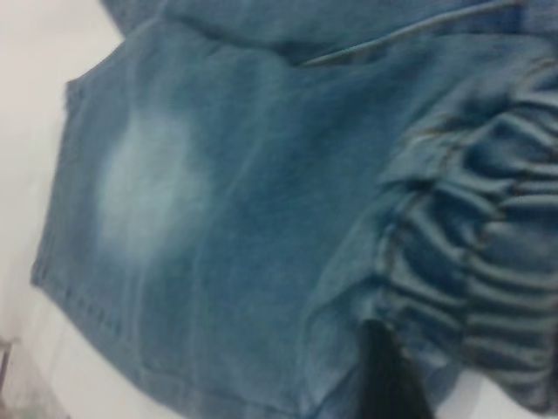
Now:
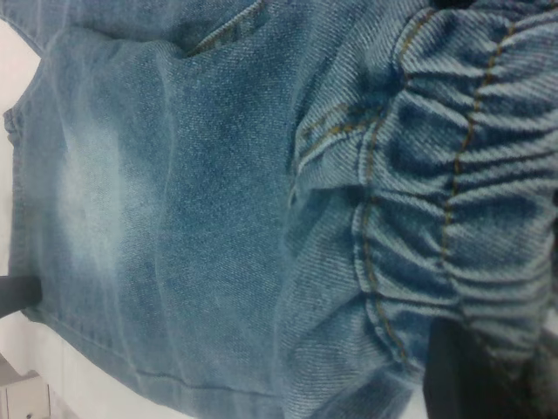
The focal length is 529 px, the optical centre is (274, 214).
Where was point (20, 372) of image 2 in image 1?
[5, 336]
